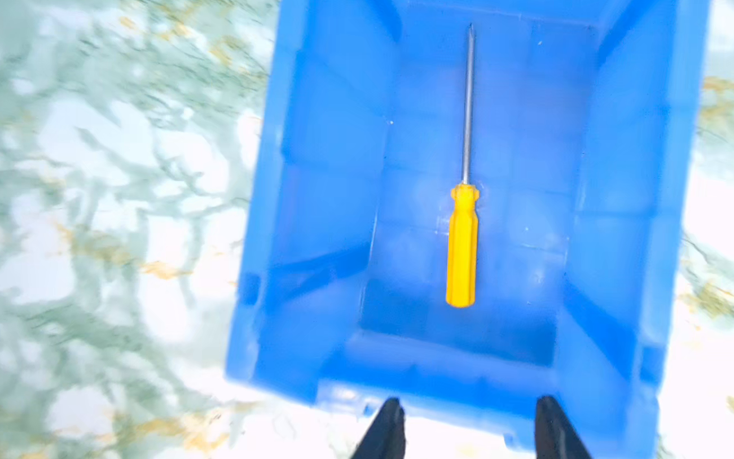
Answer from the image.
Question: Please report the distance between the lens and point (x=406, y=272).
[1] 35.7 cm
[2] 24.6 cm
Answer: 2

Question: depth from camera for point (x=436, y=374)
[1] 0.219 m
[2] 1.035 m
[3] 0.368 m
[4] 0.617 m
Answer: 1

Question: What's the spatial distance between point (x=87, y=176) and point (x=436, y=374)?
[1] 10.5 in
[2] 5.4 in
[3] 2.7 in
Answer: 1

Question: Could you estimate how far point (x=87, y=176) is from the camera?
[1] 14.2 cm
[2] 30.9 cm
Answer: 2

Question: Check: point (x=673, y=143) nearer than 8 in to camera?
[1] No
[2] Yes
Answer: 2

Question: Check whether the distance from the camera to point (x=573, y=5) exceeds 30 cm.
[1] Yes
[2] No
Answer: 2

